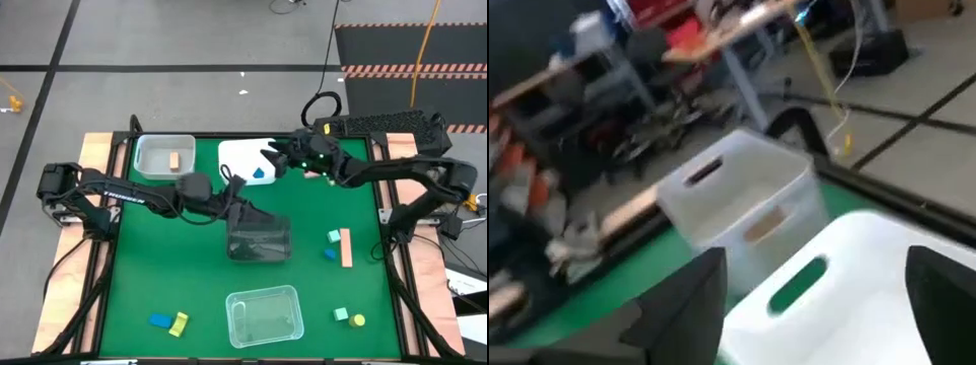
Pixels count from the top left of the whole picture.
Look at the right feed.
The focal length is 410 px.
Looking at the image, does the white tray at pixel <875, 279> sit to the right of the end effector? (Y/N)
Y.
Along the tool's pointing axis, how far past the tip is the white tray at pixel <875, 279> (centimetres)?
About 17.1 cm.
